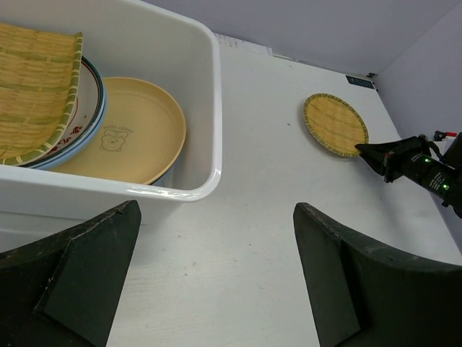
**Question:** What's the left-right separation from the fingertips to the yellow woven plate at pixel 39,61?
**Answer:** left 225mm

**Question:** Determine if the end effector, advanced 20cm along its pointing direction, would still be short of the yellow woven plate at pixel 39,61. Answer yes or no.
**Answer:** yes

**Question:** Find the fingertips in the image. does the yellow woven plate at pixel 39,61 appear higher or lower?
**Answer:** higher

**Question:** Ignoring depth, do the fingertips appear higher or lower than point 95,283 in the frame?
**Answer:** higher

